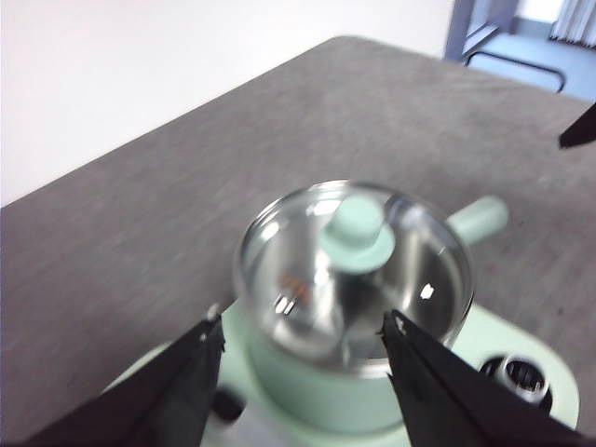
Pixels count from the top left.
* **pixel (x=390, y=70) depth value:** 828 millimetres
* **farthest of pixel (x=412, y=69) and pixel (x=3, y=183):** pixel (x=412, y=69)
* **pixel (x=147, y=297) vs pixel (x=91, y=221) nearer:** pixel (x=147, y=297)
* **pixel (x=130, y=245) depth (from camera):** 500 millimetres
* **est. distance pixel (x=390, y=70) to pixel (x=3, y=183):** 670 millimetres
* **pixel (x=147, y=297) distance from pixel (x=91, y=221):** 156 millimetres
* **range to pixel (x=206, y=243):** 500 millimetres
